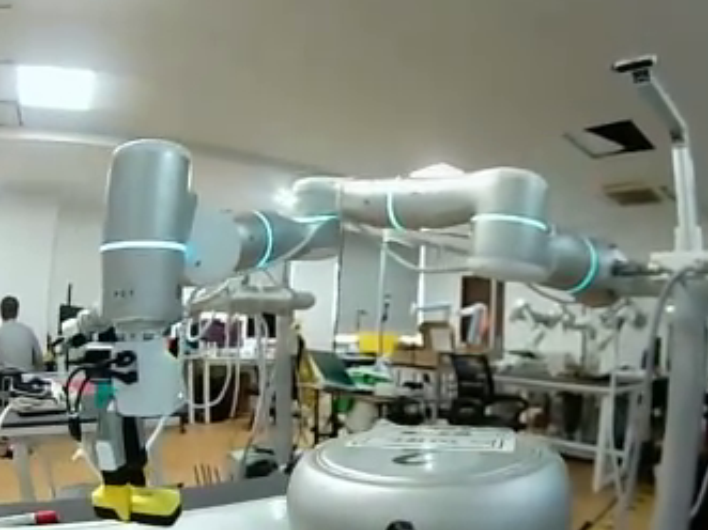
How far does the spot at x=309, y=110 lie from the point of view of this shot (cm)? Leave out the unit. 325.5
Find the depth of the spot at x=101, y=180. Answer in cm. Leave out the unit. 418.4
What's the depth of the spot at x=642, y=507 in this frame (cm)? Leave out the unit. 204.2
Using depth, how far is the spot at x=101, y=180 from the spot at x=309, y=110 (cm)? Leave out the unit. 247.8
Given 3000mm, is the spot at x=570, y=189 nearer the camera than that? No.
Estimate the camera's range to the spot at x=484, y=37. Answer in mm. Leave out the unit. 2169
